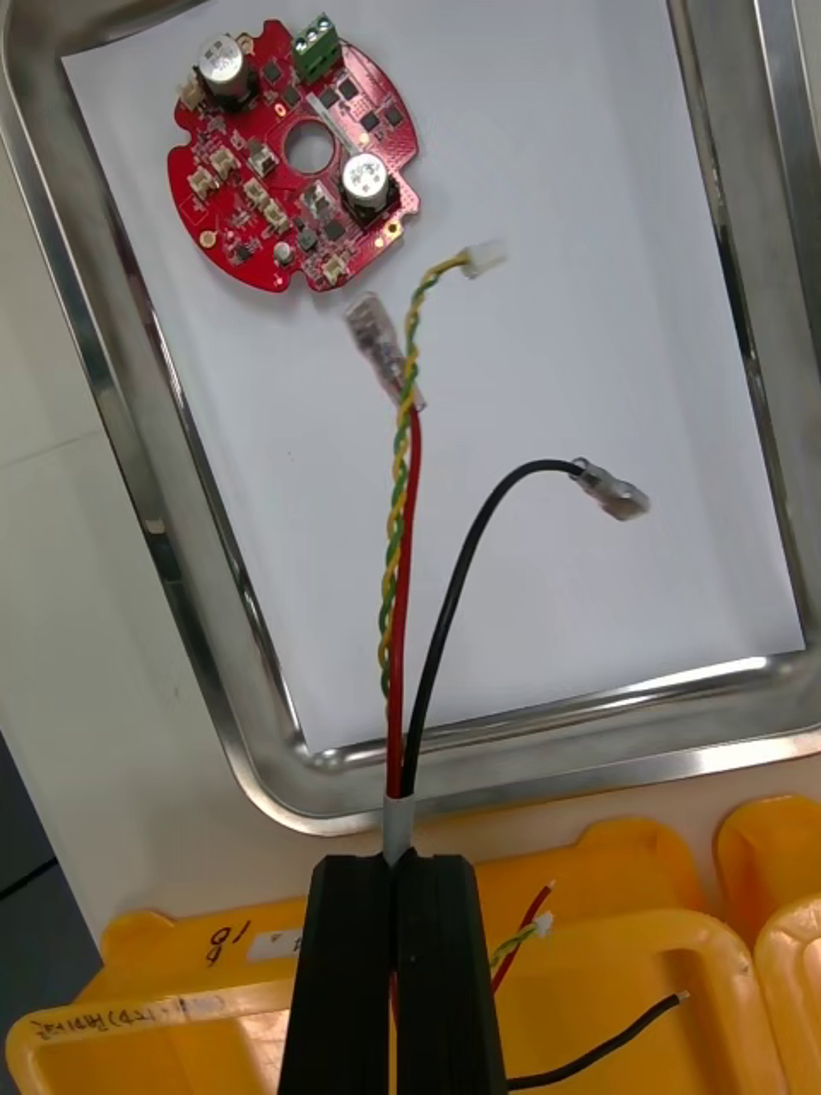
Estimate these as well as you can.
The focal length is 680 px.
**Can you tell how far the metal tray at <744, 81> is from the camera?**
Somewhere near 21.1 centimeters.

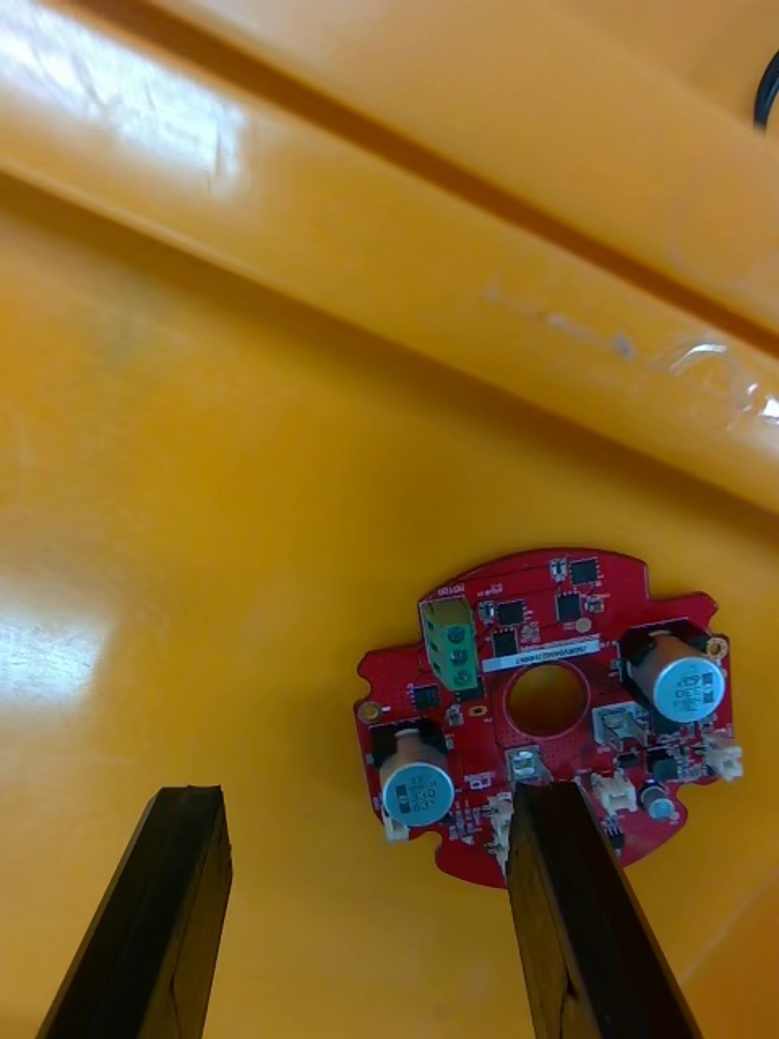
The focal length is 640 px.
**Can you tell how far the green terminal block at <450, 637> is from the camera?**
Somewhere near 13.4 centimeters.

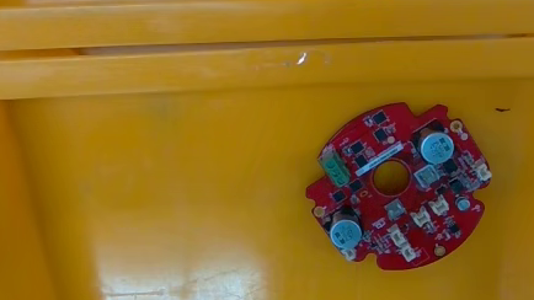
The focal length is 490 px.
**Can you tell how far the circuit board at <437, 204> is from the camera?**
Somewhere near 25.0 centimeters.

